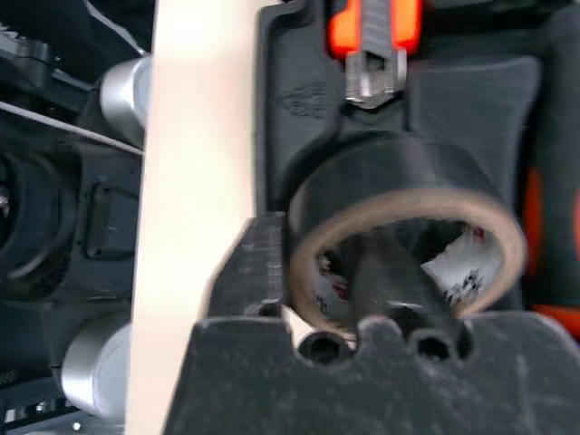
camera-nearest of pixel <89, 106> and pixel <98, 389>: Pixel <98, 389>
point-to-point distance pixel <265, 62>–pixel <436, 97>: 5.5 centimetres
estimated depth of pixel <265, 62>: 11.6 centimetres
